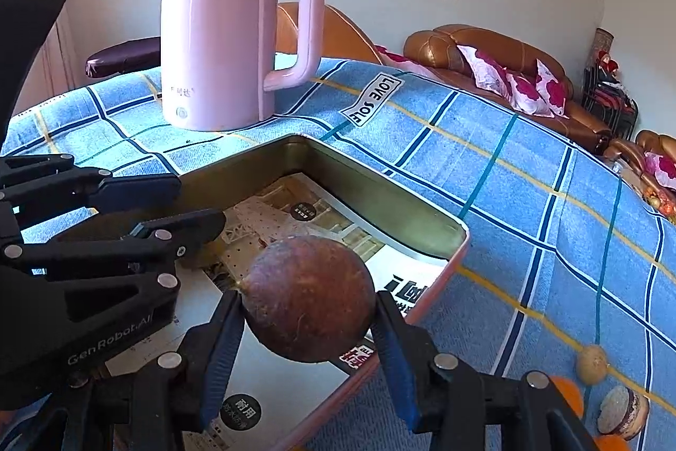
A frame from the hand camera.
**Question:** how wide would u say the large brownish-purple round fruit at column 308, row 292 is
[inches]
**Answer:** Best guess: 1.7 in.

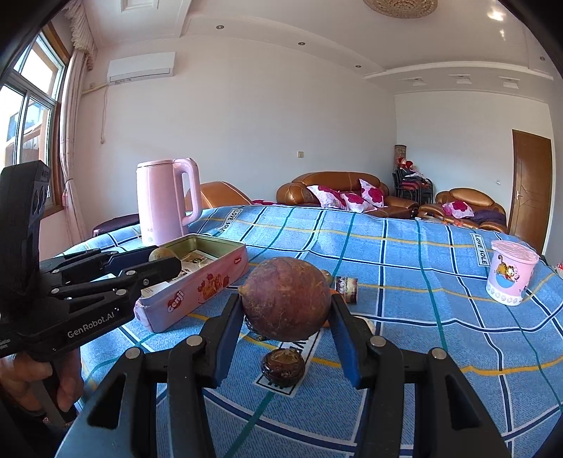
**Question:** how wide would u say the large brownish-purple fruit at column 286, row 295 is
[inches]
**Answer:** Best guess: 1.7 in.

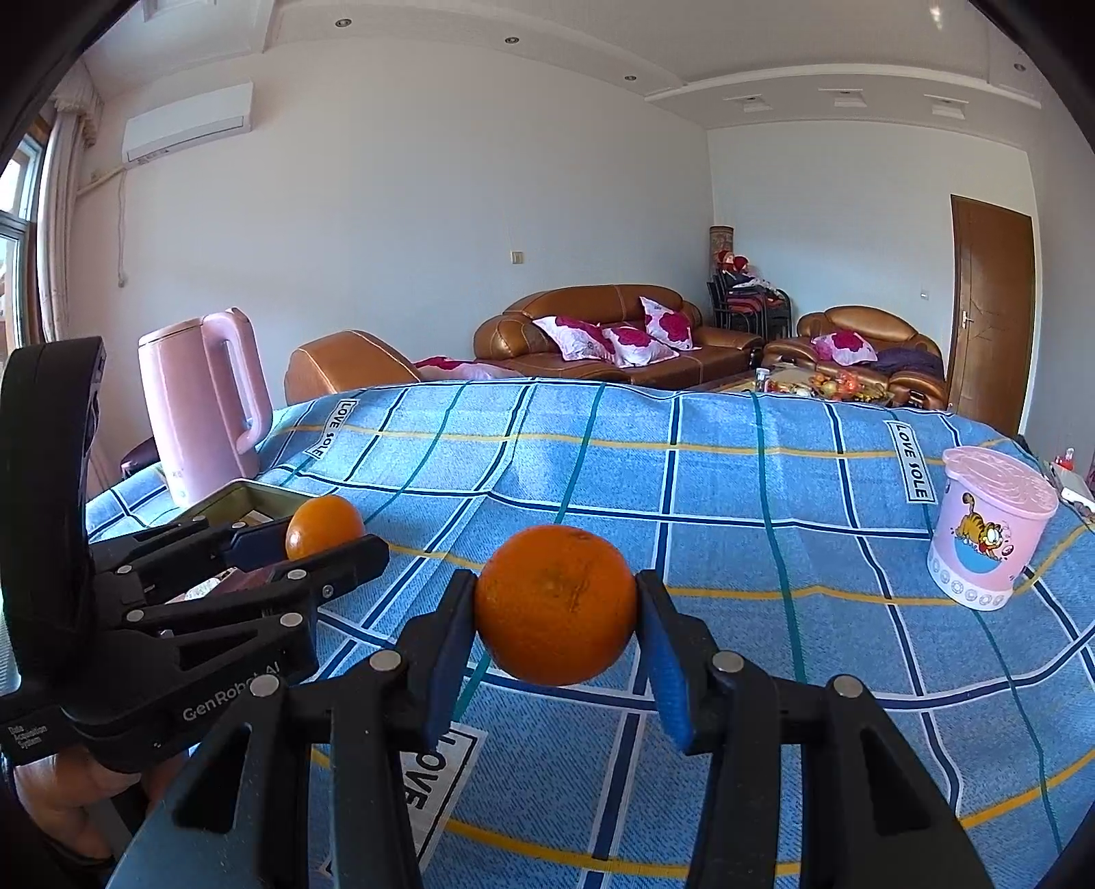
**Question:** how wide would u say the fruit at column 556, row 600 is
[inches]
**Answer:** Best guess: 1.7 in.

